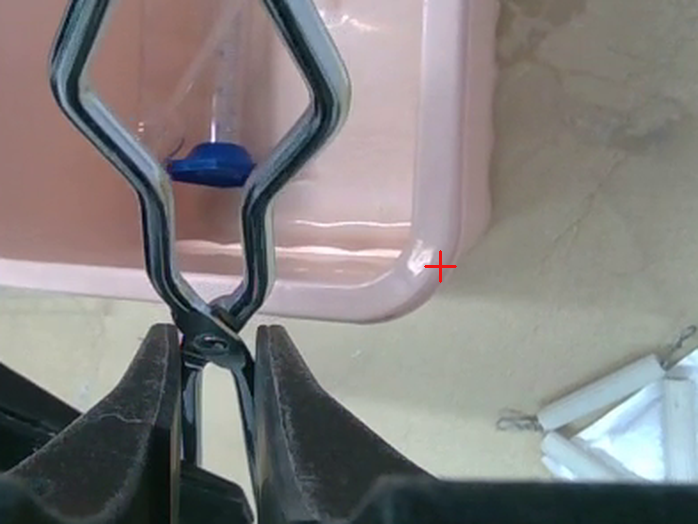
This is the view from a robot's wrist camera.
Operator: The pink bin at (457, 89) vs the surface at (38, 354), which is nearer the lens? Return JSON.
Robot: {"answer": "pink bin at (457, 89)"}
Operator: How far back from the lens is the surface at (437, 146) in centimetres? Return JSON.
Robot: {"answer_cm": 23}
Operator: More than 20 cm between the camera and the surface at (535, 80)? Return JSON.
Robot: {"answer": true}
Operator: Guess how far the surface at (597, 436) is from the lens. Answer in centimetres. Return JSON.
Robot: {"answer_cm": 35}
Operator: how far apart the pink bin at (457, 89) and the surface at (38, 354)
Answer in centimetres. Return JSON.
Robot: {"answer_cm": 37}
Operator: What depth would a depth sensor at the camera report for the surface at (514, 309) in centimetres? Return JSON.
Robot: {"answer_cm": 37}
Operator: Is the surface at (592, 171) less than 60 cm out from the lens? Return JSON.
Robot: {"answer": true}
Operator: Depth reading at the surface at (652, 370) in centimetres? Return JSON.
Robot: {"answer_cm": 34}
